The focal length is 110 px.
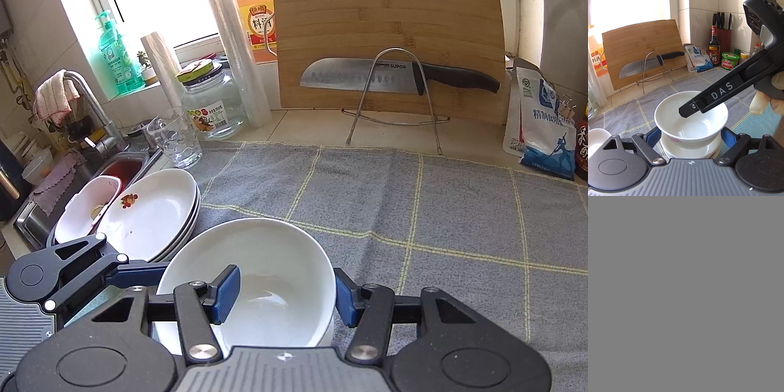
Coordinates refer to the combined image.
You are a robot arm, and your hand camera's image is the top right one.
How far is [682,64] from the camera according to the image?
0.527 metres

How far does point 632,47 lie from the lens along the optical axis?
391mm

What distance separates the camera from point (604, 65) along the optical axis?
1.259 ft

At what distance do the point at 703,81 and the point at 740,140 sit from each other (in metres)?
0.425

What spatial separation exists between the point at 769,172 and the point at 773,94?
0.332 feet

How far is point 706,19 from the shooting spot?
0.573 m

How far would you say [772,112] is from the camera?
305 mm

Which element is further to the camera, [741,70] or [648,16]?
[648,16]

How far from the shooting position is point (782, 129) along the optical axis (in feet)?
0.808

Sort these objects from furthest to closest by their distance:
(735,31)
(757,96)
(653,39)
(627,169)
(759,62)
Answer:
(735,31) → (653,39) → (757,96) → (759,62) → (627,169)

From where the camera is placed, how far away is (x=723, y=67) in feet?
2.029

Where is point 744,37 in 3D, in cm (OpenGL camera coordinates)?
(34.8, 37.4, -54.4)

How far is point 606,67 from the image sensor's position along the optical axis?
39.6 centimetres

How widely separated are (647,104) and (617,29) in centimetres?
34.8

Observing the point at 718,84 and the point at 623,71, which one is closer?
the point at 718,84

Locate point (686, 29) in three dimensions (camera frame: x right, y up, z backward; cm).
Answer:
(-0.1, 40.3, -57.8)

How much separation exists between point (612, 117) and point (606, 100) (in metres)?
0.125
